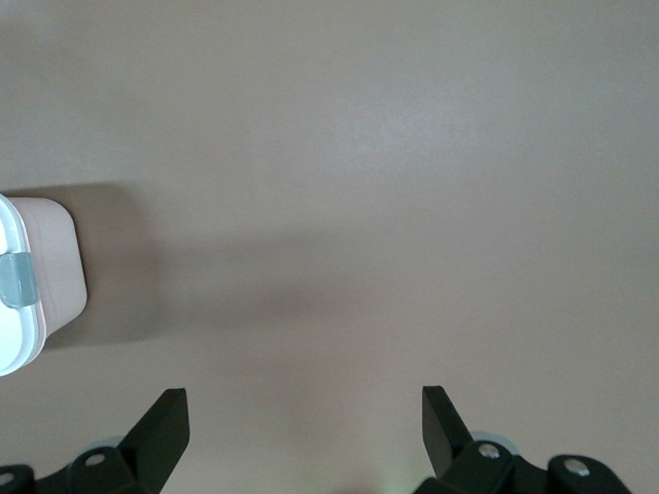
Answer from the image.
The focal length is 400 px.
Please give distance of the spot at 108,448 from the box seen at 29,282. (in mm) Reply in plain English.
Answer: The distance is about 491 mm.
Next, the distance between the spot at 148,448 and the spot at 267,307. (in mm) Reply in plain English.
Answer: About 524 mm apart.
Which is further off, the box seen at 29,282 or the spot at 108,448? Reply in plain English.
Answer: The box seen at 29,282 is further away.
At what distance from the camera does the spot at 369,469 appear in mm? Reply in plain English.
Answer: Approximately 687 mm.
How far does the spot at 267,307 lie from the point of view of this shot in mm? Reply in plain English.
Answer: Its depth is about 638 mm.
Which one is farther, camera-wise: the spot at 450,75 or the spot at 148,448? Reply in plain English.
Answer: The spot at 450,75 sits farther back.
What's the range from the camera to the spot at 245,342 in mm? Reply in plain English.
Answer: It's 651 mm away.
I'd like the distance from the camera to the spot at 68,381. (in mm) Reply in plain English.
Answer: 676 mm, roughly.
